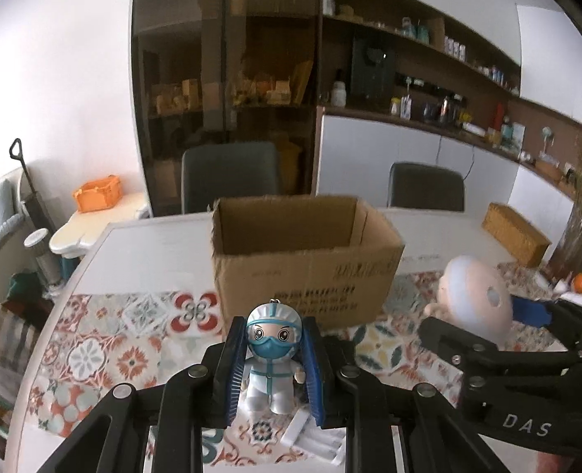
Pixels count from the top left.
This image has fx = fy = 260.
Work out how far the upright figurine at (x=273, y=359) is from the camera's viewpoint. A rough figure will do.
The depth is 10 centimeters.
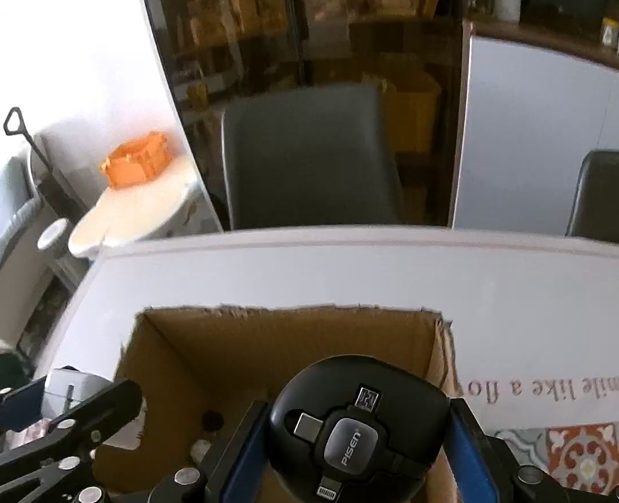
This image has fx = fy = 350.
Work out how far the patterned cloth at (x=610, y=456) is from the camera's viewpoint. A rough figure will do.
The depth is 21 centimeters.
